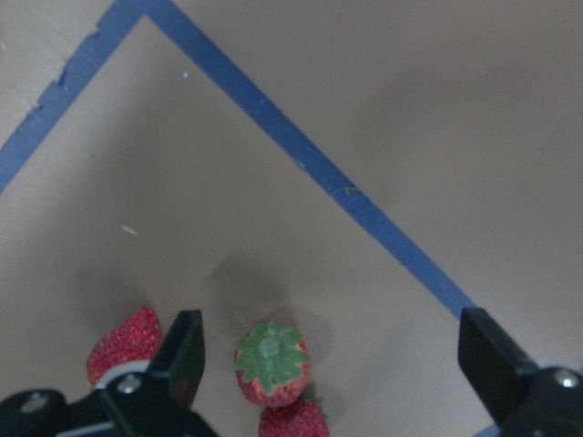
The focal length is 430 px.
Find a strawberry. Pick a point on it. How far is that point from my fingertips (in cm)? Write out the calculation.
Where the fingertips would meet: pixel (329, 320), depth ≈ 15.9 cm
Strawberry: pixel (271, 360), depth ≈ 16.4 cm
Forward = object depth - fingertip depth = 16.4 - 15.9 = 0.5 cm
Right of the fingertips ≈ -2.2 cm
Down from the fingertips ≈ 1.6 cm
Straight-line distance = √(forward² + right² + down²) = √(0.5² + (-2.2)² + 1.6²) = 2.8 cm
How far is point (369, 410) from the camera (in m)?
0.199
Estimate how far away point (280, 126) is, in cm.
15.6
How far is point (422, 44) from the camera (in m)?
0.145
